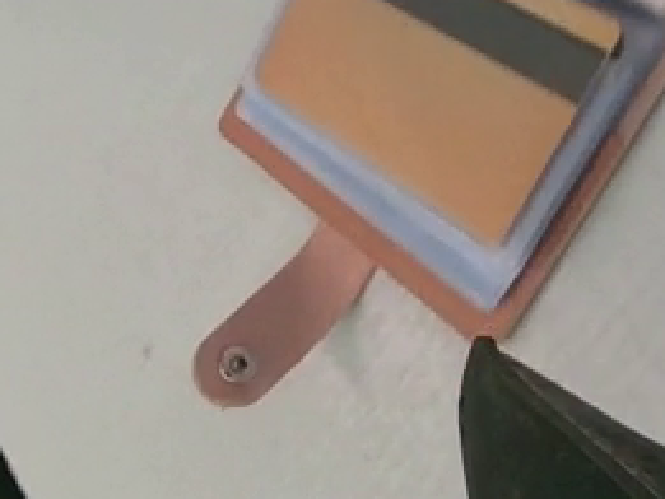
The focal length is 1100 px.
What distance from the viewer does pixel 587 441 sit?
110mm

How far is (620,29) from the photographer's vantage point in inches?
9.28

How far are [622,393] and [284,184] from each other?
0.338 ft

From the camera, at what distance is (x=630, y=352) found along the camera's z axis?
0.249 metres

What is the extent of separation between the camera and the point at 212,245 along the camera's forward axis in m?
0.327

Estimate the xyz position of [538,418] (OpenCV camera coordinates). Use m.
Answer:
(0.021, 0.018, 0.120)

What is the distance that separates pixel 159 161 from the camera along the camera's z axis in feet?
1.116

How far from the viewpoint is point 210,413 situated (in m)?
0.328

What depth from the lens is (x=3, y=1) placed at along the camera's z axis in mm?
391

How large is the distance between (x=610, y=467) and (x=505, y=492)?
30 mm

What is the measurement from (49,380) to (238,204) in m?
0.109

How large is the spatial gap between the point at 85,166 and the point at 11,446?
0.110 metres

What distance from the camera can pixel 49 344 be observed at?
1.236 ft

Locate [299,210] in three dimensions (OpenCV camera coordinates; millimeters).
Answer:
(-10, -11, 306)

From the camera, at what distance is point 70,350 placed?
0.370 meters

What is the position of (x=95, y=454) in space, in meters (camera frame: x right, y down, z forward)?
(-0.080, 0.069, 0.362)

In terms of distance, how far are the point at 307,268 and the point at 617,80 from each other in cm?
9.9
